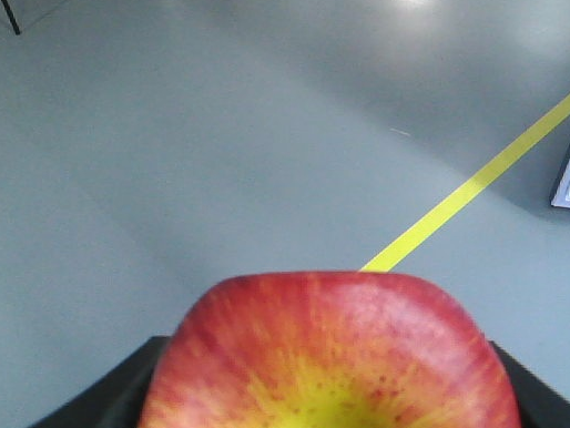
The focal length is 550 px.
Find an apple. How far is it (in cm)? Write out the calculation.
Pixel: (315, 396)
Edge pixels: (145, 398), (515, 398)
Size in pixels = 515 − 145 = 370 px
Physical size ≈ 6.1 cm
Depth = focal length × physical size / size in pixels = 550 × 6.1 / 370 = 9.1 cm
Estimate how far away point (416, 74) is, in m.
1.879
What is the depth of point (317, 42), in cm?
203.9
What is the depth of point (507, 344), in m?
1.196
